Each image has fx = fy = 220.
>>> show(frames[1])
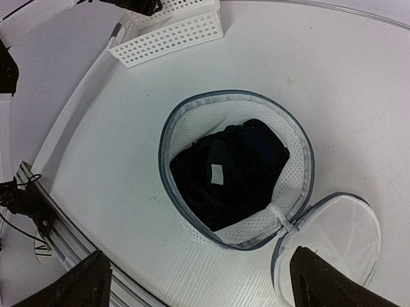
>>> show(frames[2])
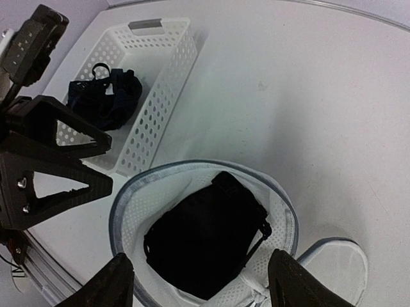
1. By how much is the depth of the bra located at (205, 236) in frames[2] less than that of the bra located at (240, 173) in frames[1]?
1.4 inches
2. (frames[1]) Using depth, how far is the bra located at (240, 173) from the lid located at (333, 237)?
Roughly 5.2 inches
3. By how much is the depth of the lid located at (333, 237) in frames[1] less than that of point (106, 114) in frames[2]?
5.2 inches
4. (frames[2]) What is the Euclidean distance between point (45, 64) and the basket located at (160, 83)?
Roughly 7.2 inches
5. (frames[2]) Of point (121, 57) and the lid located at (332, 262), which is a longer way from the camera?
Point (121, 57)
